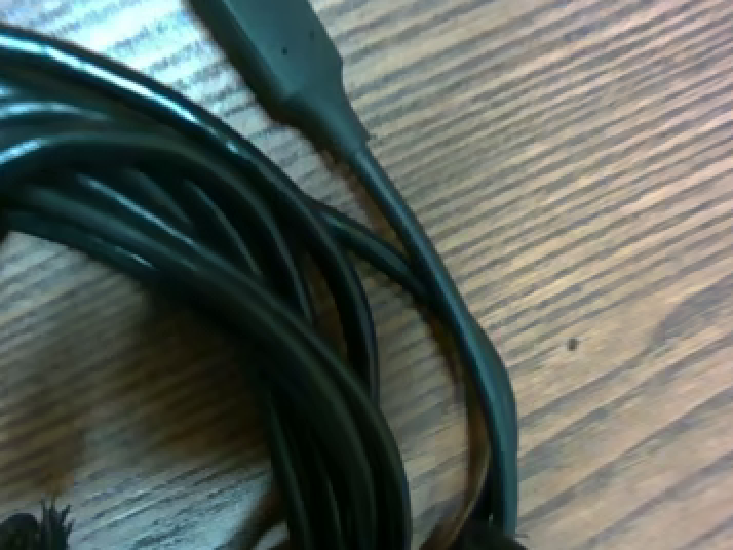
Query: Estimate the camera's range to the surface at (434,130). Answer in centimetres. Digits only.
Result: 11.7
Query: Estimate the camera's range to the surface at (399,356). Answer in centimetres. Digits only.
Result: 11.9
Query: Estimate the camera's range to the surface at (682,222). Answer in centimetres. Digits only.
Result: 13.1
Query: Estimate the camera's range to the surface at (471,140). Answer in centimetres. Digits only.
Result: 11.9
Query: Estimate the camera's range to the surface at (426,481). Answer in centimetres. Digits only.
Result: 12.2
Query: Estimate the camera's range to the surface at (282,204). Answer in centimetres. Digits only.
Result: 10.7
